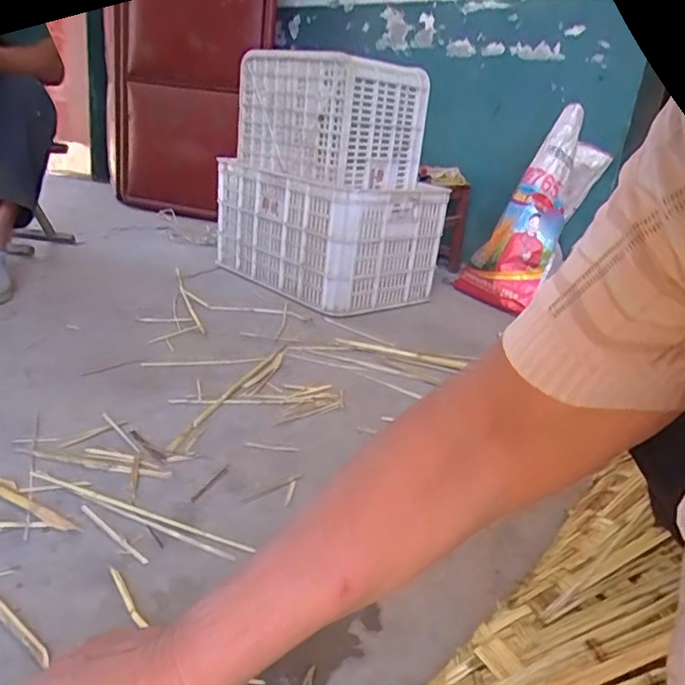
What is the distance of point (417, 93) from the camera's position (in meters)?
1.42

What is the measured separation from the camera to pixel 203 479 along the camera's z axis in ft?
2.49

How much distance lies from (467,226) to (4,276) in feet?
4.24

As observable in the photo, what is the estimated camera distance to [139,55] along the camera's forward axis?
152.5cm

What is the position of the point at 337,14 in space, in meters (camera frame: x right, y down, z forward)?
(-0.016, -0.988, 1.766)

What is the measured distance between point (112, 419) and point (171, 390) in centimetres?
14.1

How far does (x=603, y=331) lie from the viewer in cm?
25.6

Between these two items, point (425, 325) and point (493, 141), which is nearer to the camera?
point (425, 325)

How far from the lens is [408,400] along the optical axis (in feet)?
3.47

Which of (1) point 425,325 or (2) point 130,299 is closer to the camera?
(2) point 130,299

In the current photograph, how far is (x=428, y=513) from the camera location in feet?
1.05

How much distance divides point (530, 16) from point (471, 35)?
0.546 ft

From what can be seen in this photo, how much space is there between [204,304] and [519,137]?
1115 millimetres

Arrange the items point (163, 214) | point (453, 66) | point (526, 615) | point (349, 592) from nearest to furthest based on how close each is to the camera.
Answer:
1. point (349, 592)
2. point (526, 615)
3. point (453, 66)
4. point (163, 214)

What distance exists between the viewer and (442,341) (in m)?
1.56

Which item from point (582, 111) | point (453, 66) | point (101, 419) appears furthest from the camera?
point (453, 66)

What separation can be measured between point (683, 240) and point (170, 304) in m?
1.27

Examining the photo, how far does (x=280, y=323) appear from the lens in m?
1.34

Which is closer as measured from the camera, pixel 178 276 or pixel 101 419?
pixel 101 419

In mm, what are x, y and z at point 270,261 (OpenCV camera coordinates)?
(-186, -212, 1527)

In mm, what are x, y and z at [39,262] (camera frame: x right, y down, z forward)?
(-748, -197, 1447)

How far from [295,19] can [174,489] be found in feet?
5.10

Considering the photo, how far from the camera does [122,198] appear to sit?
6.998 ft
